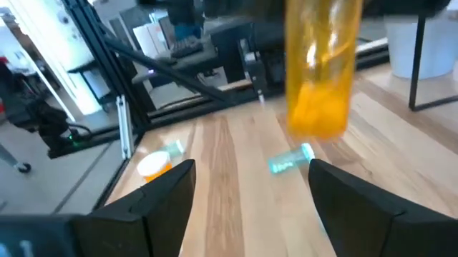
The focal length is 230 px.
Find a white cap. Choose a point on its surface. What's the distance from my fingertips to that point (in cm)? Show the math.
Where the fingertips would meet: pixel (255, 169), depth ~ 10.9 cm
White cap: pixel (152, 164), depth ~ 32.2 cm
Forward = object depth - fingertip depth = 32.2 - 10.9 = 21.3 cm
Right of the fingertips ~ -12.3 cm
Down from the fingertips ~ 3.0 cm
Straight-line distance = sqrt(forward**2 + right**2 + down**2) = sqrt(21.3**2 + (-12.3)**2 + 3.0**2) = 24.8 cm
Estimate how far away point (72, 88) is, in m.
3.630
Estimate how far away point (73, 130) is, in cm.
63.7
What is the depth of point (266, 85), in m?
0.570
